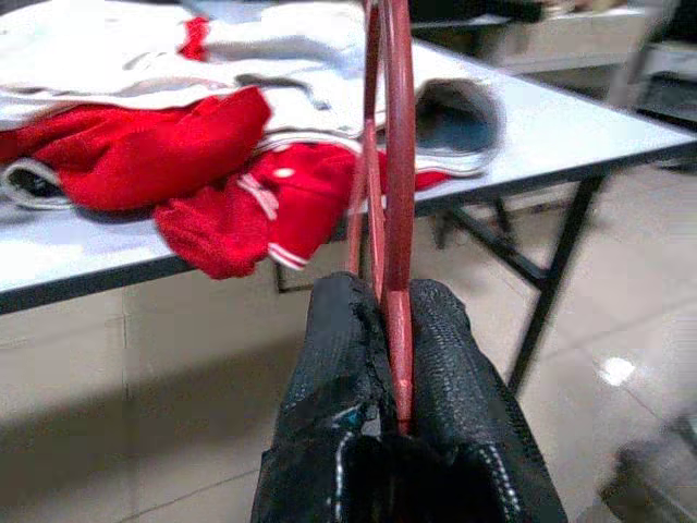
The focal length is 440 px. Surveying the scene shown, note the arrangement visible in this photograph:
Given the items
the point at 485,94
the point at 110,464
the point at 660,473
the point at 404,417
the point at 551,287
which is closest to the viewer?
the point at 404,417

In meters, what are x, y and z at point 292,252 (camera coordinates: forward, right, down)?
(0.289, -0.036, -0.003)

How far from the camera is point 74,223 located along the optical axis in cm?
30.5

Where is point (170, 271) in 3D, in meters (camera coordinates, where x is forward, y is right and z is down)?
(0.282, -0.113, 0.009)

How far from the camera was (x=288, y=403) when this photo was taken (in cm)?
6.2

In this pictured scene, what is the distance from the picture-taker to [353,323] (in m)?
0.068

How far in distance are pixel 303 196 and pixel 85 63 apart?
192mm

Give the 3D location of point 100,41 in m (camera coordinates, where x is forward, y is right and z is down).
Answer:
(0.334, -0.188, -0.164)

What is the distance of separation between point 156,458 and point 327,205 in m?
0.802

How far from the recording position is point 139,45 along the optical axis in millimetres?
355

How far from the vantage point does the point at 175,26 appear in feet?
1.387

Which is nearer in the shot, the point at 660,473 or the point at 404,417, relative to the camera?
the point at 404,417

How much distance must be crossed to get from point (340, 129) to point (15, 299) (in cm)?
24.9

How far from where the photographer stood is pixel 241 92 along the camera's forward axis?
0.951ft

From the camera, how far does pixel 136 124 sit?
0.301 meters

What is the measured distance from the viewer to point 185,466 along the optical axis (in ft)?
2.803

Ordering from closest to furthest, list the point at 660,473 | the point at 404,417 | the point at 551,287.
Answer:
the point at 404,417 < the point at 660,473 < the point at 551,287

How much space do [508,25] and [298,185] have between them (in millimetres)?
974

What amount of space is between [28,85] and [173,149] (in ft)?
0.381

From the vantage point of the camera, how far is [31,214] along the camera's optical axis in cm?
31.5

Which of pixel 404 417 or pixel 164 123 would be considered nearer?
pixel 404 417

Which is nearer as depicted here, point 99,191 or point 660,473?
point 99,191

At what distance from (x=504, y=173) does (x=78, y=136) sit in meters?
0.328
